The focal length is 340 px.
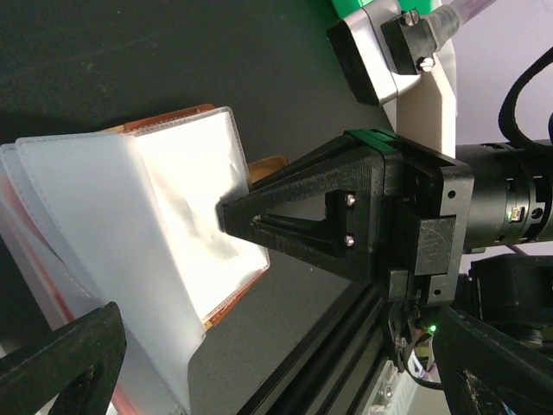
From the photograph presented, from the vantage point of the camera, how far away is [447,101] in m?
0.143

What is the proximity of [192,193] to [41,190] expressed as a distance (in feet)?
0.210

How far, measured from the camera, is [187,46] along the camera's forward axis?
0.613 feet

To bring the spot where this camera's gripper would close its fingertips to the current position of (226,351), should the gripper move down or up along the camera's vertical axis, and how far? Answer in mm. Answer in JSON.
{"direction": "down", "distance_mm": 42}

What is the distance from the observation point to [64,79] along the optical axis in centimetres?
13.3

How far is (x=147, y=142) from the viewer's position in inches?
5.33

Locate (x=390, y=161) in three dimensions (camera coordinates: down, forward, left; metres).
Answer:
(-0.021, 0.143, -0.048)

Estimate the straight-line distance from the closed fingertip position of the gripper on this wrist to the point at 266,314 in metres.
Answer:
0.118

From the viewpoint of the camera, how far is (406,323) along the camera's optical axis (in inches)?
14.59

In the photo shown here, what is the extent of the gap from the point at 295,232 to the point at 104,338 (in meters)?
0.105

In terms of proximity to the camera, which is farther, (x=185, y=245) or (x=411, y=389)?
(x=411, y=389)

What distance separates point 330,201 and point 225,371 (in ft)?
0.343

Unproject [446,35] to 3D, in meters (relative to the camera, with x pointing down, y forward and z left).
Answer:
(-0.068, 0.130, -0.065)

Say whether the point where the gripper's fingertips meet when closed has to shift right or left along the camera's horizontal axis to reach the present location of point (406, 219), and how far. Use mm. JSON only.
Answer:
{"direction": "right", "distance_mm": 53}

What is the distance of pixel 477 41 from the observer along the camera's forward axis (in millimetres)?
565

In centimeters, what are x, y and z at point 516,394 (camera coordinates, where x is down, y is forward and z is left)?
(3.5, 6.3, -4.5)

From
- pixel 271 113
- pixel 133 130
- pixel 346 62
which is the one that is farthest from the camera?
pixel 271 113

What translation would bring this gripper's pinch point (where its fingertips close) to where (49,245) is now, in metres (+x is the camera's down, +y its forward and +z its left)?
(-0.022, 0.004, 0.068)

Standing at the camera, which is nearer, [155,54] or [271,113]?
[155,54]

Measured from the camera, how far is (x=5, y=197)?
3.73 inches

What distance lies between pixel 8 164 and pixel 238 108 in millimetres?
141

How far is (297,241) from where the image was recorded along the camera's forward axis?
0.167m

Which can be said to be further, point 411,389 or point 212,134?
point 411,389

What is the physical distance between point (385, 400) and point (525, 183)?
0.252m

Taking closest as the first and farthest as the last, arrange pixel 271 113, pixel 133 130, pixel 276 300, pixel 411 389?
1. pixel 133 130
2. pixel 276 300
3. pixel 271 113
4. pixel 411 389

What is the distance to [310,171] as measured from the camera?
157 millimetres

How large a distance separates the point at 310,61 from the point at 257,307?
0.216 metres
